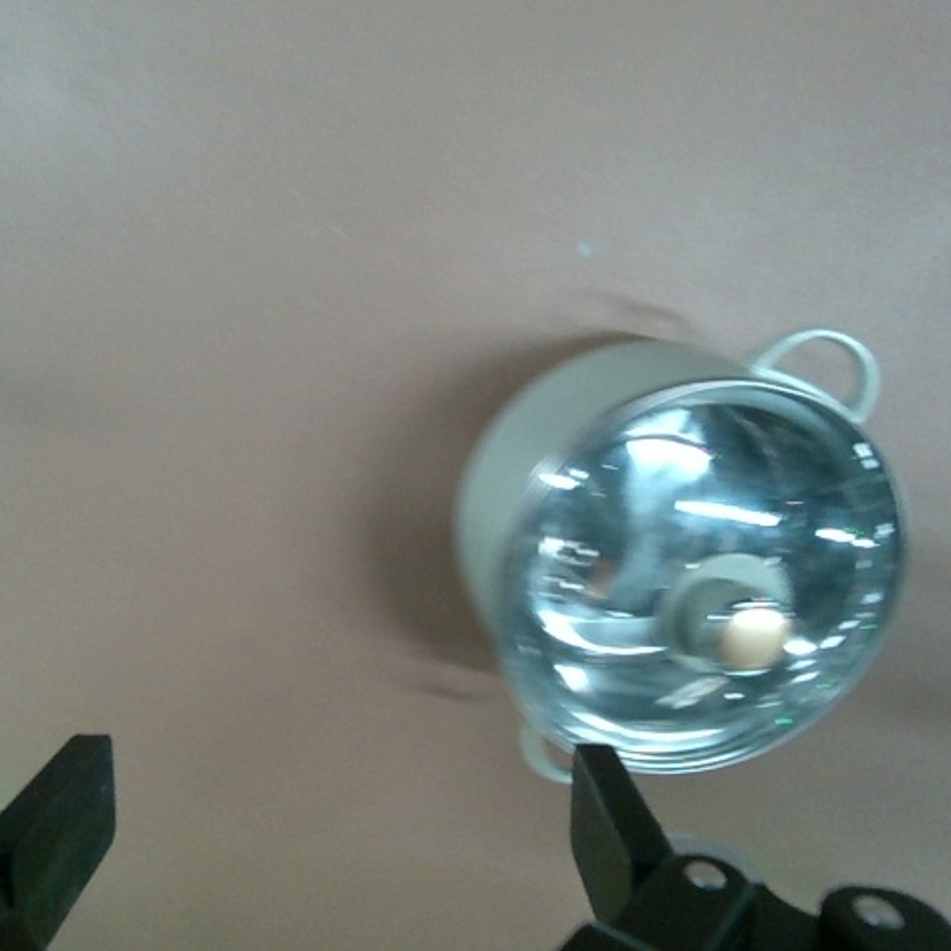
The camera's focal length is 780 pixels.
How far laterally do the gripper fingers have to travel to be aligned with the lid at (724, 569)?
7.1in right.

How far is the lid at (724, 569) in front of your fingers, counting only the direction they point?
9.4in.

